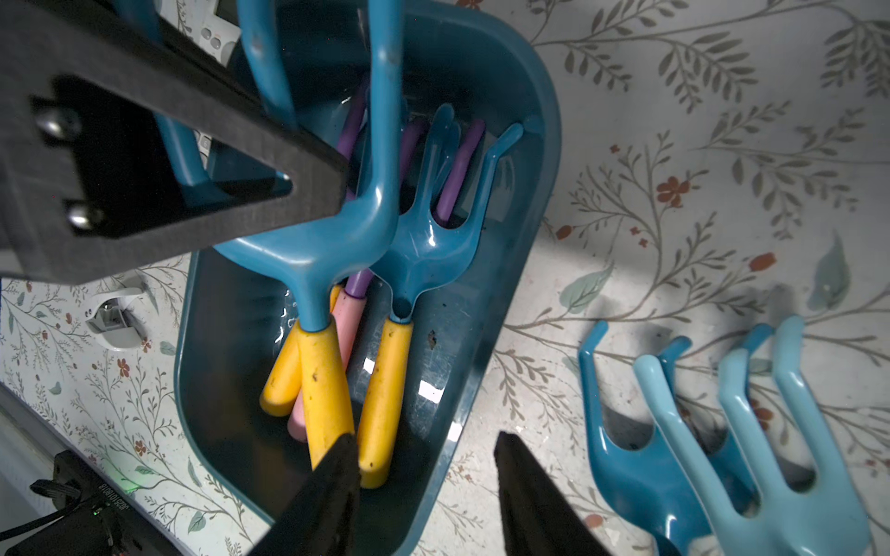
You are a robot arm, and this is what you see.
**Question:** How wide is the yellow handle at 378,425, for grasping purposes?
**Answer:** 2.1 cm.

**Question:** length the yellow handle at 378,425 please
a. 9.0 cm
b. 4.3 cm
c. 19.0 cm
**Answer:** a.

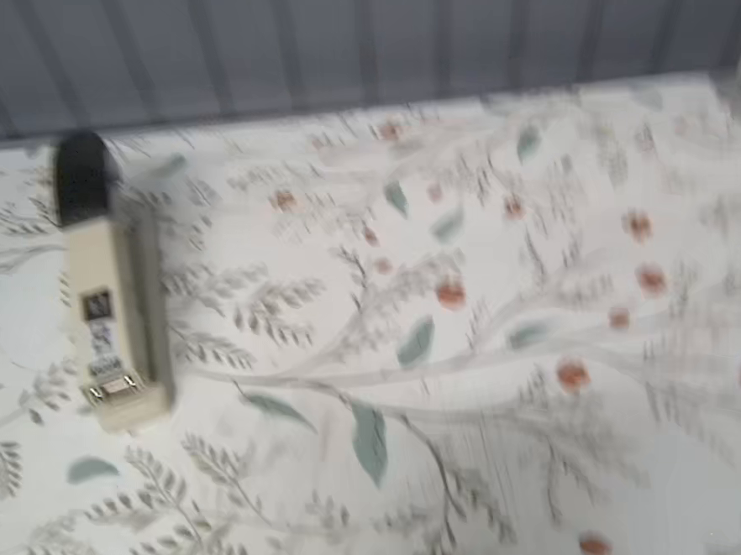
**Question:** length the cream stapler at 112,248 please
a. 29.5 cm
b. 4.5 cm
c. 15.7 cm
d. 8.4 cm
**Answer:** c.

